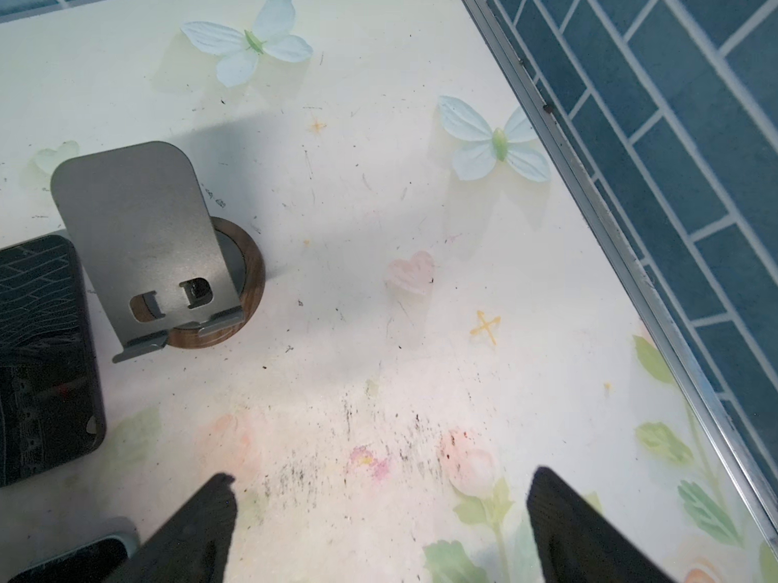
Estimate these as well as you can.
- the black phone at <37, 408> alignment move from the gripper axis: left: 21.8 centimetres; down: 7.5 centimetres
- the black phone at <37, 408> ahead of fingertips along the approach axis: 10.8 centimetres
